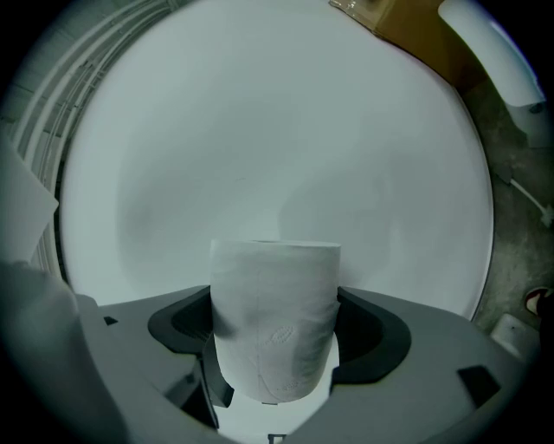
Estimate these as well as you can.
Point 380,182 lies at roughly 0.151 meters from the camera.
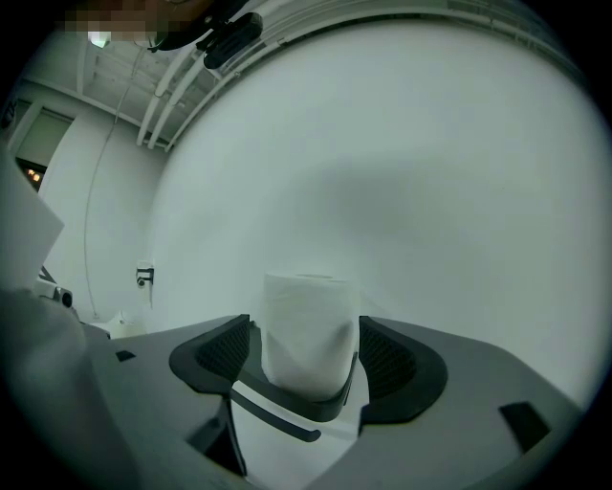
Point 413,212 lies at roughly 0.143 meters from the camera.
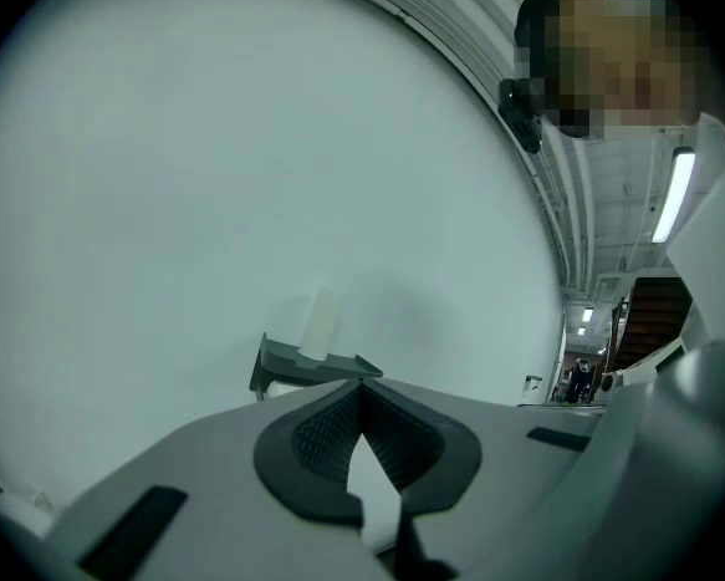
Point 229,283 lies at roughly 0.233 meters from the camera.
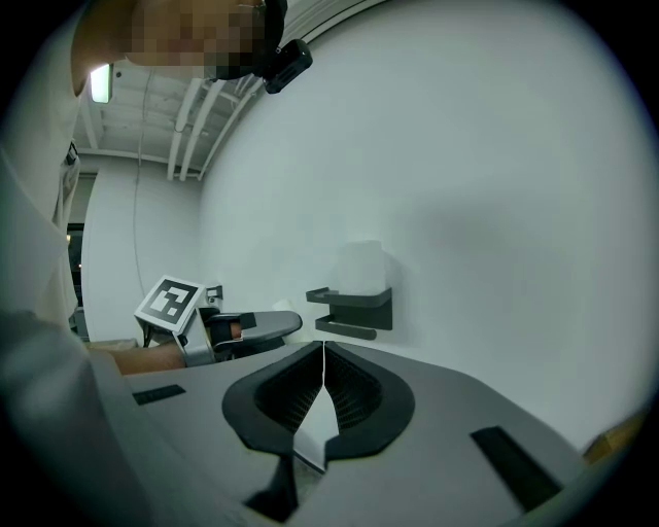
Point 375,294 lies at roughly 0.270 meters from the camera.
